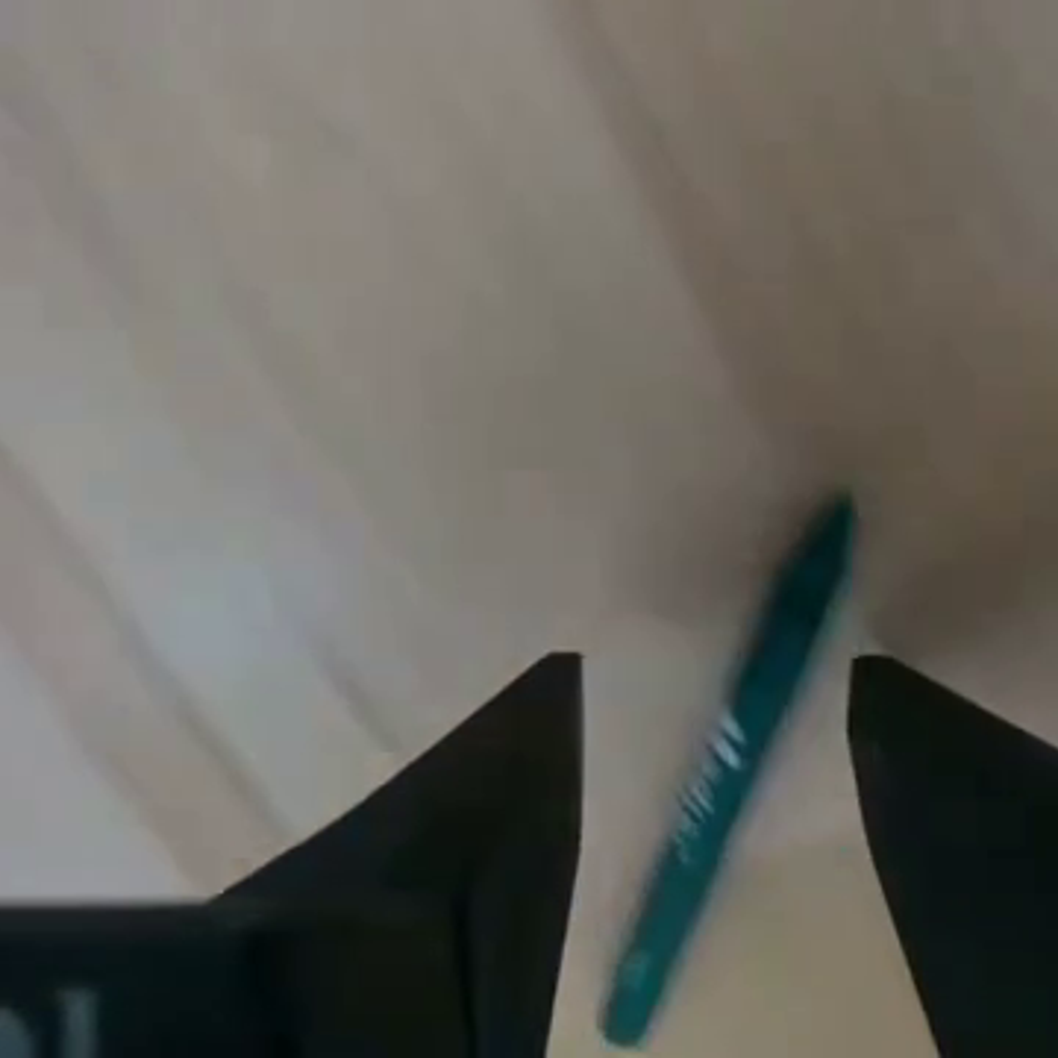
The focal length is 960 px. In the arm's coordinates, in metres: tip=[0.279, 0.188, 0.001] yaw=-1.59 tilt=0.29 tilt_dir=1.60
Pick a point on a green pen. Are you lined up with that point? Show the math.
Green pen: pixel (733, 771)
Going straight down, the gripper lands at: (748, 655)
Gap right in the image ≈ -0.002 m
Gap up in the image ≈ -0.017 m
Image right, in the arm's axes = (cos(yaw), sin(yaw)) = (cos(-1.59), sin(-1.59)) = (-0.019, -1.000)
Image up, in the arm's axes = (-sin(yaw), cos(yaw)) = (1.000, -0.019)
Move = gap right × image right + gap up × image up = -0.002 × (-0.019, -1.000) + (-0.017) × (1.000, -0.019) = (-0.017, 0.002) m
Goal = tip + move = (0.279, 0.188) + (-0.017, 0.002) = (0.262, 0.190) m
Distance to move = √((-0.017)² + 0.002²) = 0.017 m
Lined up (within 0.02 m)? 0.017 < 0.02, so yes
